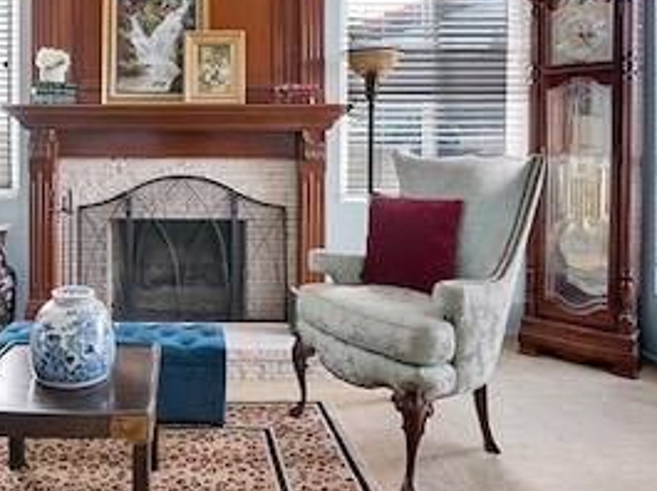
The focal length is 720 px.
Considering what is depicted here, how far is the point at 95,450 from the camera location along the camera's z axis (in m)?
2.58

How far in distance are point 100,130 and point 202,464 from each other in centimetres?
198

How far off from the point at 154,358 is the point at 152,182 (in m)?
1.84

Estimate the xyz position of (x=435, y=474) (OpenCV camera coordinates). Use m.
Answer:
(0.32, 0.76, 2.67)

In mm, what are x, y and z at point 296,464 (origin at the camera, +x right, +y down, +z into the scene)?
(-137, 741, 2617)

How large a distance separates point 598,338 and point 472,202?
127 cm

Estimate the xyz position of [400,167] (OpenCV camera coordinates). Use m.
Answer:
(0.30, -0.37, 3.40)

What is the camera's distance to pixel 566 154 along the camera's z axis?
13.2 ft

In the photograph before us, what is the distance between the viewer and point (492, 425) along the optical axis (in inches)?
124

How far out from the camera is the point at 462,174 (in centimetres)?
319

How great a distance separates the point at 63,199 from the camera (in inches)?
150

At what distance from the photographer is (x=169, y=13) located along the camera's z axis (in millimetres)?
3796

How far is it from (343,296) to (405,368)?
0.44 metres

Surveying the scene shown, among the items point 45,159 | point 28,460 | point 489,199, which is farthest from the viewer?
point 45,159

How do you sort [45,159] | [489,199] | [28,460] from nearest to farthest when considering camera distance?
[28,460], [489,199], [45,159]

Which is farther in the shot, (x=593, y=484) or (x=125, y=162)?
(x=125, y=162)

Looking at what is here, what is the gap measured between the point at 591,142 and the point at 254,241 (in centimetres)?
179

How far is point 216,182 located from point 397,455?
71.1 inches

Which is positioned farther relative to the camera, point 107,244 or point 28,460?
point 107,244

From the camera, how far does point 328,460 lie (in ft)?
8.82

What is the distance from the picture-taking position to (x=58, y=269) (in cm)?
381

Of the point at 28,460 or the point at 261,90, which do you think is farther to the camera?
the point at 261,90

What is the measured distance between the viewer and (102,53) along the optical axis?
148 inches
